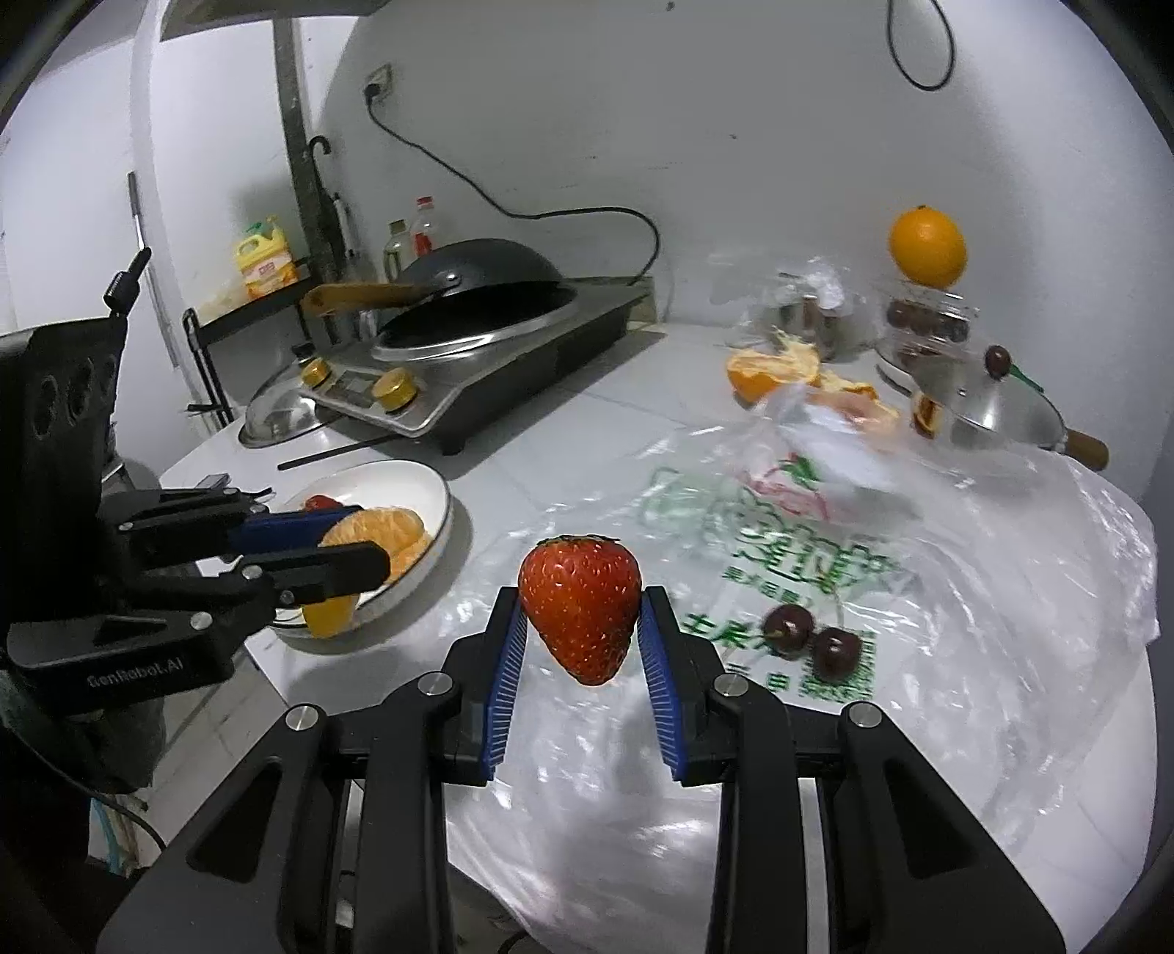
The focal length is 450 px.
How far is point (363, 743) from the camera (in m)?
0.063
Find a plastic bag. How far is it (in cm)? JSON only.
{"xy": [821, 511], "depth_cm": 23.6}
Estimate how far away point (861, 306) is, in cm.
47.1
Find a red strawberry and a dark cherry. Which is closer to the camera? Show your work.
Red strawberry: pixel (577, 584), depth ≈ 10.7 cm
Dark cherry: pixel (837, 647), depth ≈ 18.3 cm
Comparison: 10.7 < 18.3
Closer to the camera: red strawberry
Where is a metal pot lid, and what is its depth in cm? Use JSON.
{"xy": [943, 382], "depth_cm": 28.8}
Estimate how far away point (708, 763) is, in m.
0.064
